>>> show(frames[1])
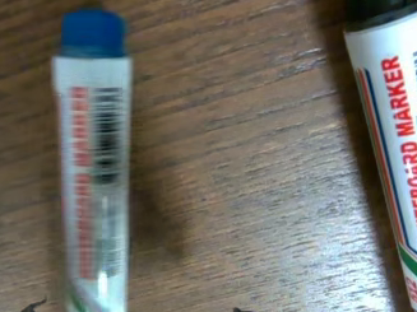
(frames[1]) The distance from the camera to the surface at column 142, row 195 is 10.6 centimeters.
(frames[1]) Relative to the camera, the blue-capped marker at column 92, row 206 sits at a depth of 8.8 centimeters.
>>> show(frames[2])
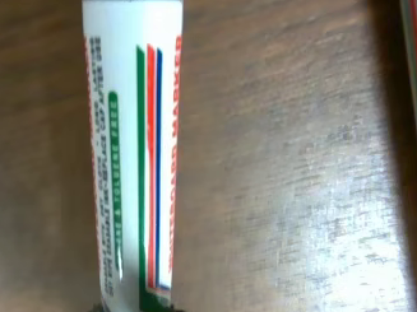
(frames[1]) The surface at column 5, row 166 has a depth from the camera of 9.9 centimeters.
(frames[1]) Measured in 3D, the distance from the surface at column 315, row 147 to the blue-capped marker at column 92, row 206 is 5.7 centimeters.
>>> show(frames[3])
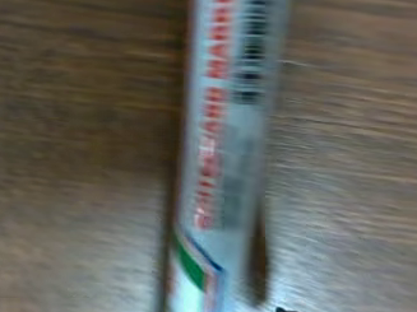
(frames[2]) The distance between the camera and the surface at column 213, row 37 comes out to 8.1 centimeters.
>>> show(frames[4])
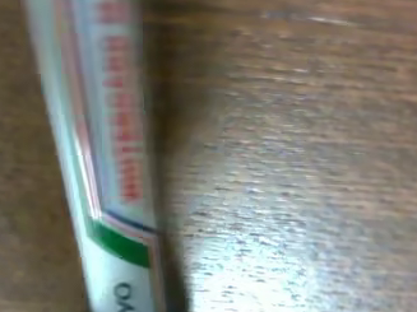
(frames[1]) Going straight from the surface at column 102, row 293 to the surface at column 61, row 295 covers 2.6 centimeters.
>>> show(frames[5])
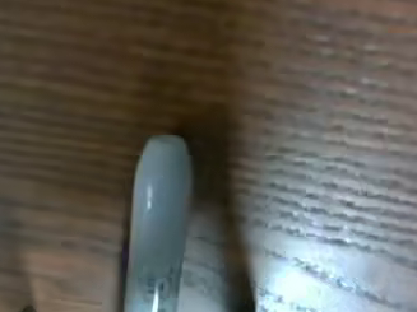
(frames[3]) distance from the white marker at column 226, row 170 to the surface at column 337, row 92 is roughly 3.4 centimeters
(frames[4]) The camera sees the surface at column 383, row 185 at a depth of 9.5 centimeters.
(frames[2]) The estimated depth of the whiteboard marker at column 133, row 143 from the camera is 6.7 centimeters.
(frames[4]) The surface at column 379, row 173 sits 9.4 centimeters from the camera.
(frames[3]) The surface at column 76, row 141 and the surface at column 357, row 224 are 7.0 centimeters apart.
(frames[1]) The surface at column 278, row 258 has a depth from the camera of 11.7 centimeters.
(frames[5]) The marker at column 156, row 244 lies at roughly 7.7 centimeters from the camera.
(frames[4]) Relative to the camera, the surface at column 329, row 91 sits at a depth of 8.5 centimeters.
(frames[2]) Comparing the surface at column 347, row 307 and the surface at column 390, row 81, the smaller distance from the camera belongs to the surface at column 390, row 81.
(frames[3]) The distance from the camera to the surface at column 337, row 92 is 9.5 centimeters.
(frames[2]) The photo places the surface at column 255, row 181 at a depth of 9.4 centimeters.
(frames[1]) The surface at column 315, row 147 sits 10.8 centimeters from the camera.
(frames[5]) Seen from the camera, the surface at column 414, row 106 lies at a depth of 8.5 centimeters.
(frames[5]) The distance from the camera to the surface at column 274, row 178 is 8.7 centimeters.
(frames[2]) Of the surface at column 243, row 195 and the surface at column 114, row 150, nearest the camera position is the surface at column 114, row 150.
